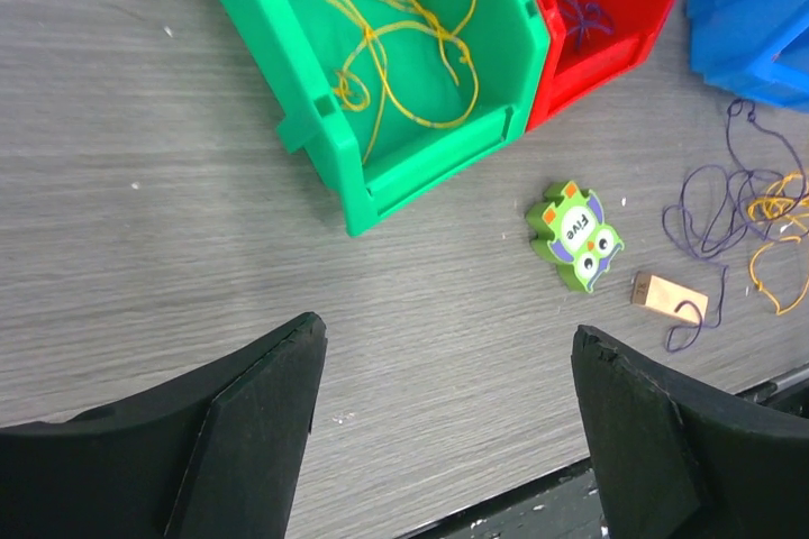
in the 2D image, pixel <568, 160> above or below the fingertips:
above
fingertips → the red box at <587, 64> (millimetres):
219
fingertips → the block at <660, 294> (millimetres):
279
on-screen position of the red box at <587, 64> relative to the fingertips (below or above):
above
